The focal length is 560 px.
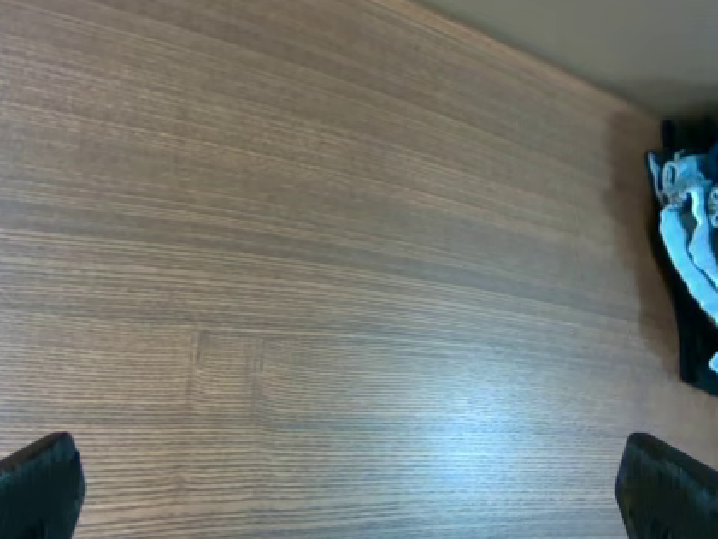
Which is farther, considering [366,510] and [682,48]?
[682,48]

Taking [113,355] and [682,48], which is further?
[682,48]

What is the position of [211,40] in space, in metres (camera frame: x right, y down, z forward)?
(-0.093, -0.144, 0.344)

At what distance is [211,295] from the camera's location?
0.31m

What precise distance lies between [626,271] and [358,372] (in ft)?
0.96

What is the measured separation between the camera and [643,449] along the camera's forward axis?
89mm

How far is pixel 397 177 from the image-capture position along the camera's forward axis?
0.39 metres

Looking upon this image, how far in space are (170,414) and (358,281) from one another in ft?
0.45

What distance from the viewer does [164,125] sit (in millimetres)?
317

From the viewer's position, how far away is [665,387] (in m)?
0.49

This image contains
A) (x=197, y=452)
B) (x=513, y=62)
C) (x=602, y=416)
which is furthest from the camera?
(x=513, y=62)

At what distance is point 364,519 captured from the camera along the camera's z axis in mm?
322

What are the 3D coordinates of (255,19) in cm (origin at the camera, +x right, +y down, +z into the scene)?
(-6.9, -16.5, 36.4)

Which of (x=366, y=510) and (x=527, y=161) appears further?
(x=527, y=161)

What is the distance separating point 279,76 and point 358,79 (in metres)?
0.06

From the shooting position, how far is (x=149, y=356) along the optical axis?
0.28 m

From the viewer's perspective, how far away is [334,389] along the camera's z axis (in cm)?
33.1

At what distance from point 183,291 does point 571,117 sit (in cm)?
39.1

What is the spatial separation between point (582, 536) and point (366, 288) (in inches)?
9.55

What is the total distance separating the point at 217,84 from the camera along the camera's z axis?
339 millimetres

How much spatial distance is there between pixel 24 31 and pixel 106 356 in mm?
179

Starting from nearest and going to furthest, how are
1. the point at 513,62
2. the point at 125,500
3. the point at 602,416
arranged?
the point at 125,500 < the point at 602,416 < the point at 513,62

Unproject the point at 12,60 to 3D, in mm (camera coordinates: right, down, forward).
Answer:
(-181, -109, 284)
